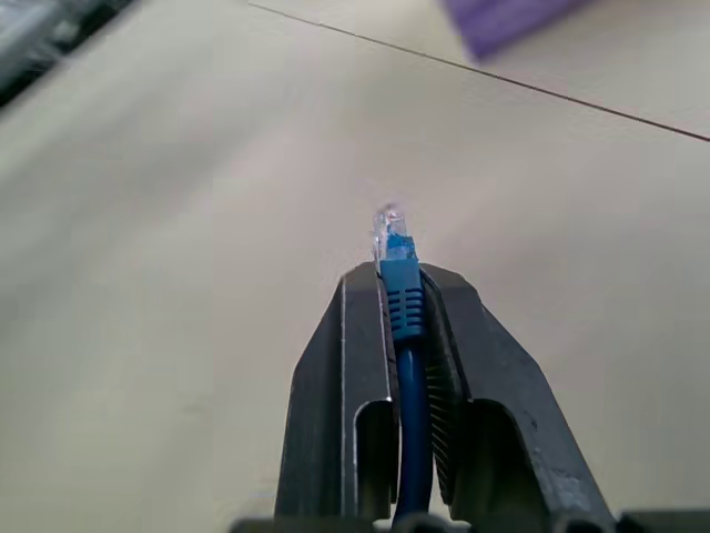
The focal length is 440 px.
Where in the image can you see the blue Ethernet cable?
(403, 300)

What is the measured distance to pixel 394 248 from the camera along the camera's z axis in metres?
0.090

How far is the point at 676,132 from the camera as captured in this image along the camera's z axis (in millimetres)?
164

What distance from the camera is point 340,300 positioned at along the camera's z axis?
0.251ft

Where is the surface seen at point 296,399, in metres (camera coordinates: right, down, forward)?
(-0.008, 0.019, 0.064)

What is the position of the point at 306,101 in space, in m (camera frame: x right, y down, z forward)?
(-0.028, -0.109, 0.289)

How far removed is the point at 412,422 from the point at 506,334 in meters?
0.020

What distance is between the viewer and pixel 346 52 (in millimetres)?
301

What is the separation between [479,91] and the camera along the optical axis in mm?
225

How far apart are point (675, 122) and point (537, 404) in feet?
0.536

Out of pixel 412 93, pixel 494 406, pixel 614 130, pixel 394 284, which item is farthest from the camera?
pixel 412 93

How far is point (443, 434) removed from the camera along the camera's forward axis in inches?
2.61

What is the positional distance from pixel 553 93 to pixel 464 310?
0.175m

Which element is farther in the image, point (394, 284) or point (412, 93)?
point (412, 93)

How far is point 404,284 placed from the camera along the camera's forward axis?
8.3cm

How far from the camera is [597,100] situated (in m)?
0.188

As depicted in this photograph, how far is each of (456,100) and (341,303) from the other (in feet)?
0.621

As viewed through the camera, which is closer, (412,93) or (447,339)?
(447,339)
